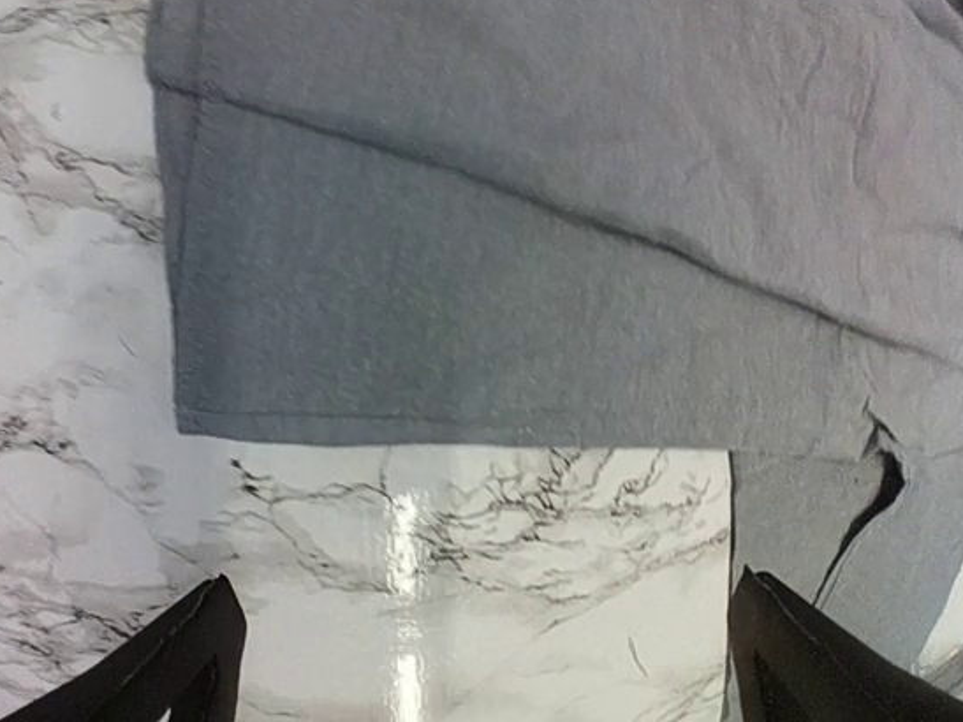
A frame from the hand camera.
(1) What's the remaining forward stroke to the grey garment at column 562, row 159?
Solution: approx. 17 centimetres
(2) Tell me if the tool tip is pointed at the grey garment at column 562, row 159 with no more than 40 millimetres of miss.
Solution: nope
